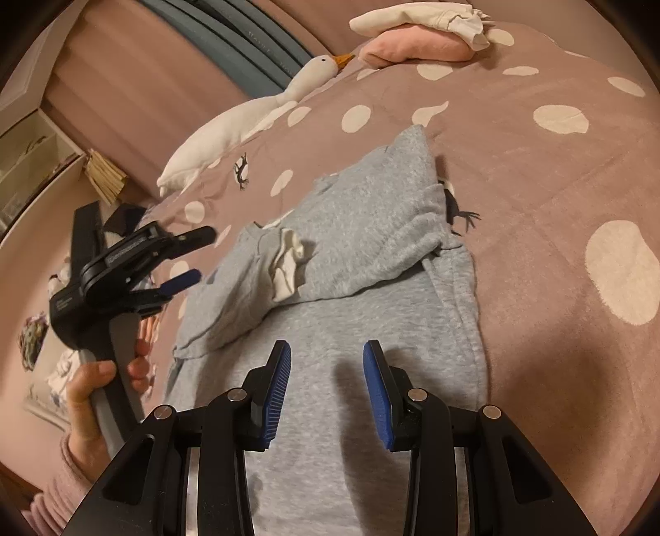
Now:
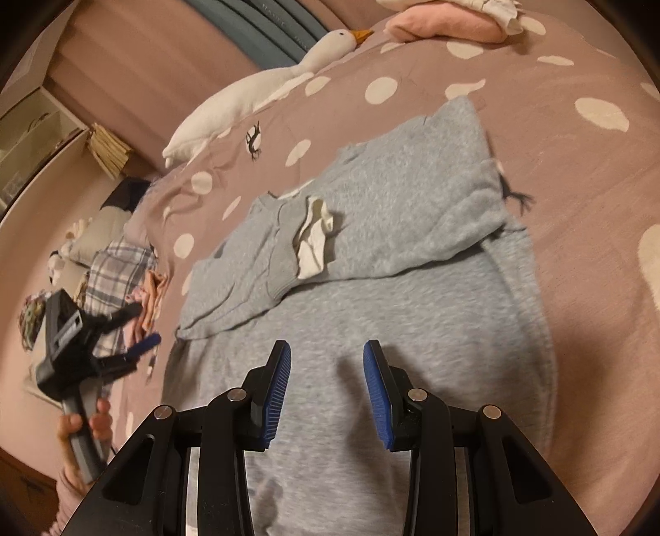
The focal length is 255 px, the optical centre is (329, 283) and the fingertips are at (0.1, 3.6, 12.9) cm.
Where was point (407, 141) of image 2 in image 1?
[370, 171]
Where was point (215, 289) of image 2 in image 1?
[207, 312]
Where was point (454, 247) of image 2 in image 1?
[396, 267]
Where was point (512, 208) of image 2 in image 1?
[458, 226]
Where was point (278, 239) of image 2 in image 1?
[258, 267]
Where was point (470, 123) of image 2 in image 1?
[419, 152]
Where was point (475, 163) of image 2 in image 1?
[420, 190]
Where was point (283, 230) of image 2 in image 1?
[262, 259]
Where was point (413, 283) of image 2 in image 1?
[366, 301]
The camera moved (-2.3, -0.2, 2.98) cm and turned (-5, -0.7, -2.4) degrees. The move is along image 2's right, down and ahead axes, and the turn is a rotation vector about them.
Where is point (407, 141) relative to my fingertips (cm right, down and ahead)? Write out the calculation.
Same point in image 1: (370, 171)
Lens distortion: too large to triangulate
Depth by eye ≈ 20.3 cm
Right of the camera ≈ 7.3 cm
Down from the camera ≈ -13.2 cm
Offset = (right, down, depth) - fingertips = (7.3, -13.2, 20.3) - (0.1, 3.6, 12.9) = (7.2, -16.8, 7.4) cm
Between the fingers? no
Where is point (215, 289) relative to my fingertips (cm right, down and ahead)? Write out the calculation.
Same point in image 1: (207, 312)
Lens distortion: small
With the camera's turn undone = (207, 312) rotated by (5, 0.7, 2.4) degrees = (211, 285)
Disparity in x = 211 - 215 = -4 px, too small to triangulate
Depth by eye ≈ 31.1 cm
Right of the camera ≈ -15.0 cm
Down from the camera ≈ 0.8 cm
Offset = (right, down, depth) - fingertips = (-15.0, 0.8, 31.1) - (0.1, 3.6, 12.9) = (-15.1, -2.8, 18.2) cm
Between the fingers? no
